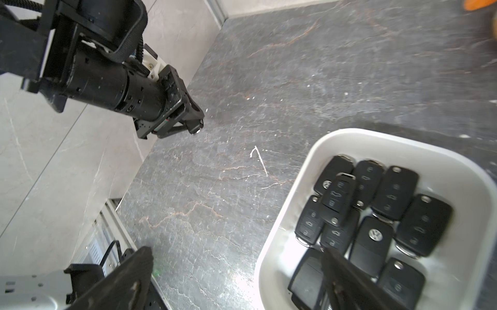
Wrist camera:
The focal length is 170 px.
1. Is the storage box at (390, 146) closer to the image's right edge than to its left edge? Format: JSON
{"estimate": "yes"}
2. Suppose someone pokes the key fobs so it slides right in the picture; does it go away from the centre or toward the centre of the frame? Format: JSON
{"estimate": "away from the centre"}
